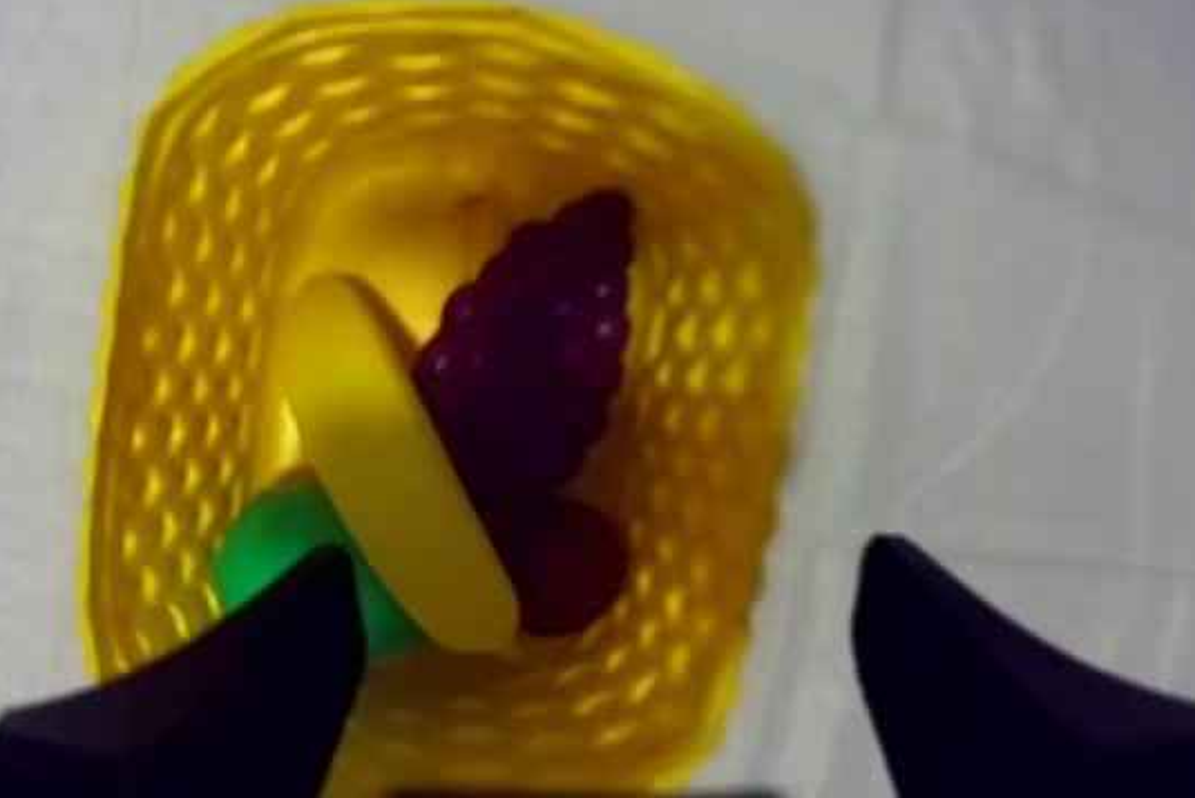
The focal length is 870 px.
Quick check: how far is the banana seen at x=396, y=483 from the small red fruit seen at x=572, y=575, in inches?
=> Looks like 2.6in.
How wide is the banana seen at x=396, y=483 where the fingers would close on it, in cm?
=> My estimate is 3.5cm.
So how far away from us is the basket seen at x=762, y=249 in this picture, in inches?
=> Around 9.5in.
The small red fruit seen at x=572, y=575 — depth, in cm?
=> Roughly 26.9cm from the viewpoint.
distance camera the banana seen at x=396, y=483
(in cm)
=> 23.3cm.
